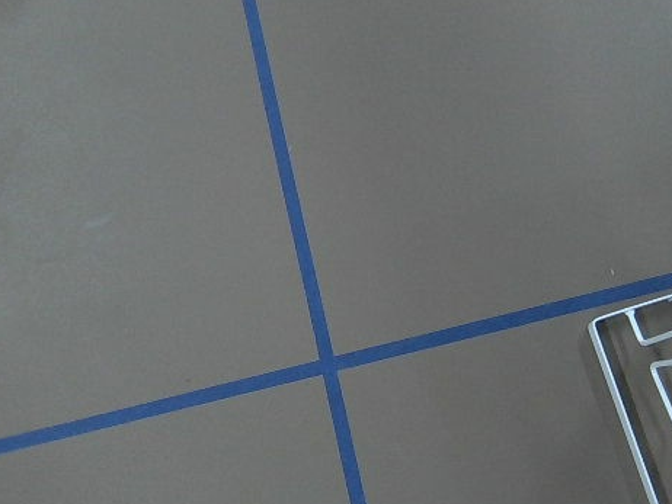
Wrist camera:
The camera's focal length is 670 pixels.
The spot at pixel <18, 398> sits four hundred ninety millimetres from the camera.
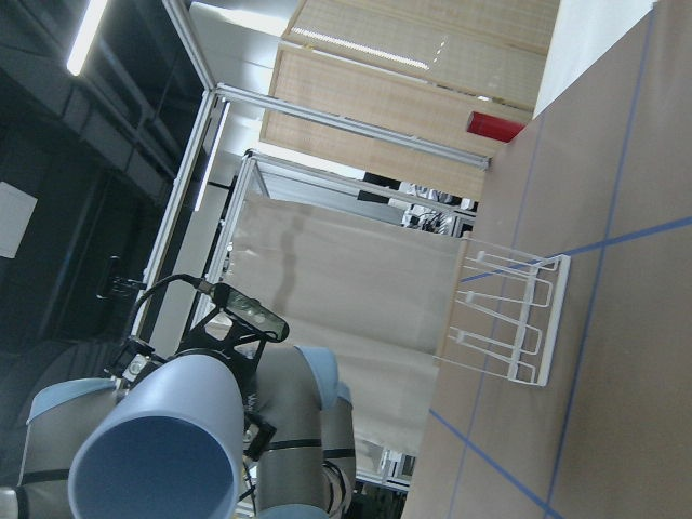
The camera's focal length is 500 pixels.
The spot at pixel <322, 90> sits two thousand ten millimetres from the camera.
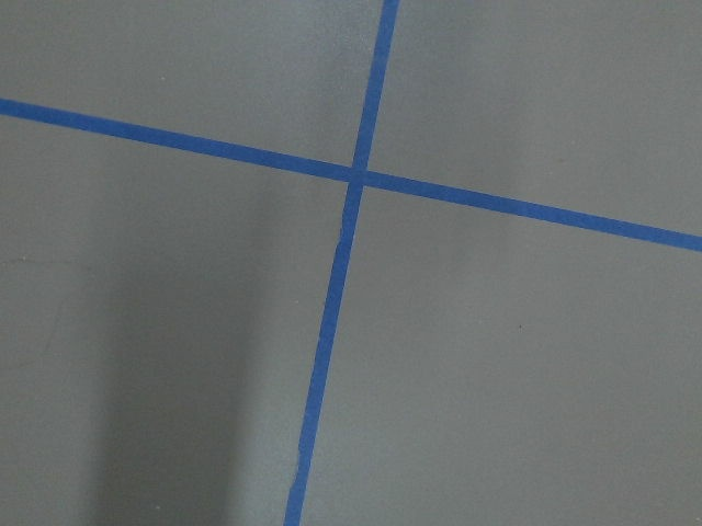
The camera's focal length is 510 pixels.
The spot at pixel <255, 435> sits three hundred thirty millimetres from the camera.
